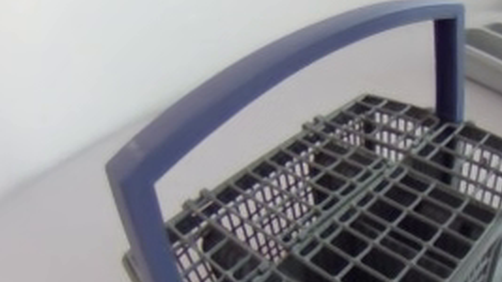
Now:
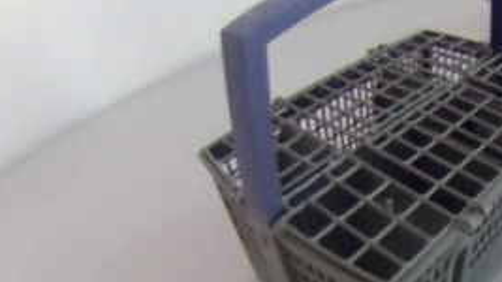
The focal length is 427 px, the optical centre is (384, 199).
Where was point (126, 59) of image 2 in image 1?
[71, 114]
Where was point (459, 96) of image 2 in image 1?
[399, 184]
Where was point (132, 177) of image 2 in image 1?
[77, 248]
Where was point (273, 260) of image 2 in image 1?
out of view
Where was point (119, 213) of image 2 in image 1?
out of view
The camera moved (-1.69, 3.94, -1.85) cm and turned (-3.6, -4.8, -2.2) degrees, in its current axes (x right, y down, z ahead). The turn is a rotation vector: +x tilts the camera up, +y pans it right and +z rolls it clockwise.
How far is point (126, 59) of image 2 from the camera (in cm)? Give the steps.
Same point in image 1: (71, 114)
Lens distortion: too large to triangulate
Estimated depth ≈ 51.5 cm
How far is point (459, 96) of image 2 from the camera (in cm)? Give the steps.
Same point in image 1: (399, 184)
Lens distortion: small
With the camera's turn undone = (399, 184) rotated by (3.6, 4.8, 2.2) degrees = (436, 158)
Disparity in y = 158 − 96 = 62 px
Pixels from centre = 158 − 199 = -41 px
Depth = (focal length × move down − pixels from centre × move ahead) / disparity = (427 × 3.94 − (-41) × (-1.85)) / 62 = (1682.38 − 75.85) / 62 = 1606.53 / 62 = 25.9 cm
